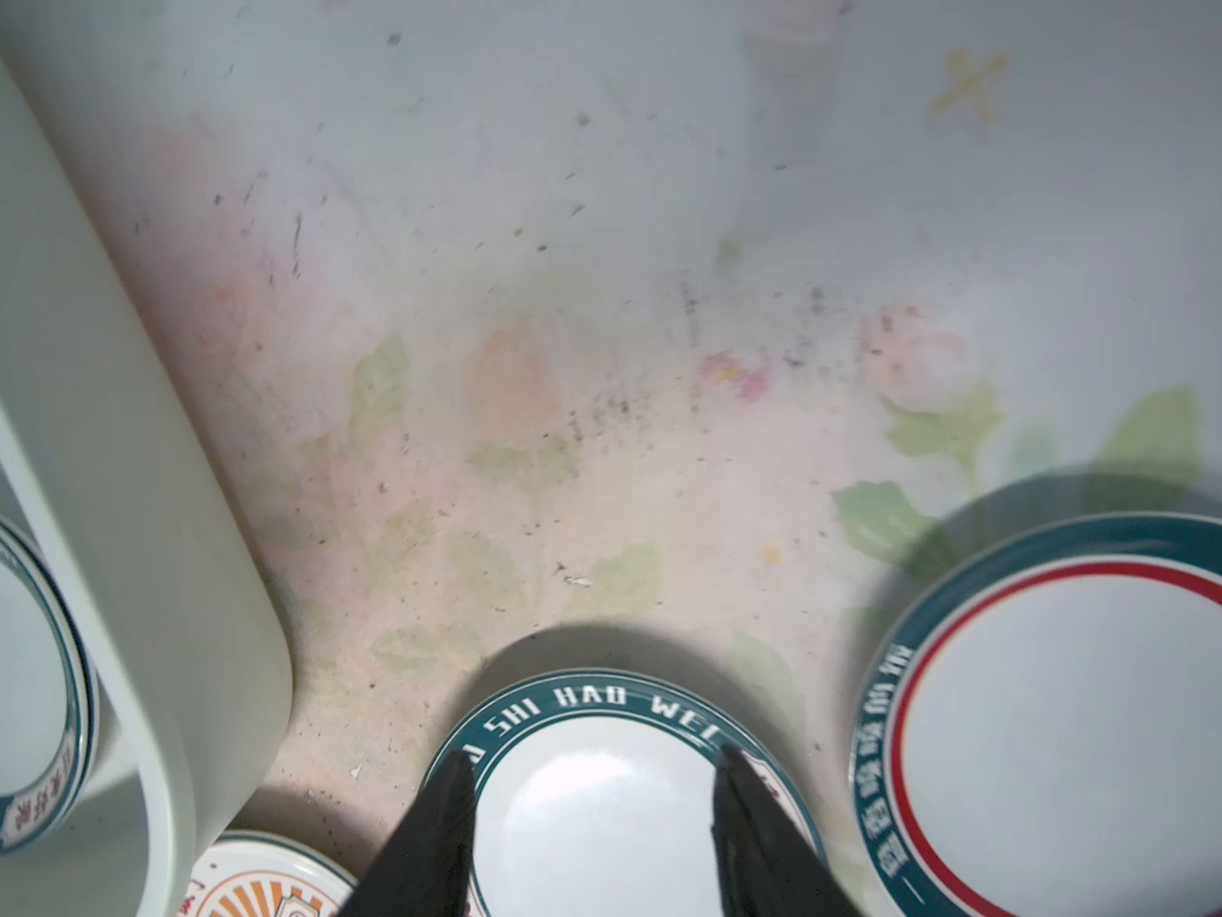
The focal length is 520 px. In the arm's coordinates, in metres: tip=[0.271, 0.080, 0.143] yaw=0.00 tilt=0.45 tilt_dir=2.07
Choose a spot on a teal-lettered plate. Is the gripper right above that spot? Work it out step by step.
Teal-lettered plate: at (1079, 733)
Spot straight below the gripper: (647, 579)
Gap right in the picture ≈ 0.158 m
Gap up in the picture ≈ -0.044 m
Picture right, in the arm's axes = (cos(yaw), sin(yaw)) = (cos(0.00), sin(0.00)) = (1.000, 0.000)
Picture up, in the arm's axes = (-sin(yaw), cos(yaw)) = (0.000, 1.000)
Move = gap right × picture right + gap up × picture up = 0.158 × (1.000, 0.000) + (-0.044) × (0.000, 1.000) = (0.158, -0.044) m
Goal = tip + move = (0.271, 0.080) + (0.158, -0.044) = (0.429, 0.036) m
Length of the move = √(0.158² + (-0.044)²) = 0.164 m
Lined up (within 0.02 m)? 0.164 ≥ 0.02, so no
